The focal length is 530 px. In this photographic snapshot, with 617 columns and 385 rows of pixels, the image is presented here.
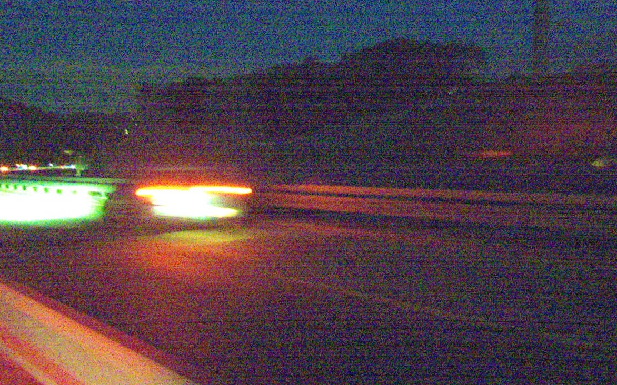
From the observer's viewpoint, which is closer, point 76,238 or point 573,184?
point 76,238

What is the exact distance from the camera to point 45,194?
2726 cm

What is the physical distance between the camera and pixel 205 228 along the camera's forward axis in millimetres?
9470

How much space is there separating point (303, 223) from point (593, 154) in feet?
209

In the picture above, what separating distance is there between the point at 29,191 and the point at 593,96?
7457cm

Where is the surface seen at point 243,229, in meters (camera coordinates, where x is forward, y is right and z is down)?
(9.77, -1.15, 0.64)

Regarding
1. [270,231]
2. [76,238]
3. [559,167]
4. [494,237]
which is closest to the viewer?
[494,237]

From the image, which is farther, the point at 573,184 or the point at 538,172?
the point at 538,172

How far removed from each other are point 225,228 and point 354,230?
2741 mm

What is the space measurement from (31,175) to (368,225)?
941 inches

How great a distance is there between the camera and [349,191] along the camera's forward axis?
37.6 ft

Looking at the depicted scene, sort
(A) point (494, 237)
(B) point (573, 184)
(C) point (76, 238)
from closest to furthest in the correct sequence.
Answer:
(A) point (494, 237), (C) point (76, 238), (B) point (573, 184)

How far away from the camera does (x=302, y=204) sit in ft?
40.3

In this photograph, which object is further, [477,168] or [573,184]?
[477,168]

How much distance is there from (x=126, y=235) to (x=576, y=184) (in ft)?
195

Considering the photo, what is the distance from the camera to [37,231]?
12.6 m

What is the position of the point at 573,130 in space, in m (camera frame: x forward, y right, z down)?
(70.68, 37.56, -8.44)

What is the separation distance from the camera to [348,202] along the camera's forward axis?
36.5 feet

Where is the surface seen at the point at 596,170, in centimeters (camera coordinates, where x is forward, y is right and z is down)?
(5937, 3431, -241)

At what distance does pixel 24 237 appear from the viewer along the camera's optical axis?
11.6m

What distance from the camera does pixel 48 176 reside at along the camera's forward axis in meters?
27.3

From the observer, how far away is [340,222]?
38.8ft

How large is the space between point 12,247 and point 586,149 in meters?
69.9
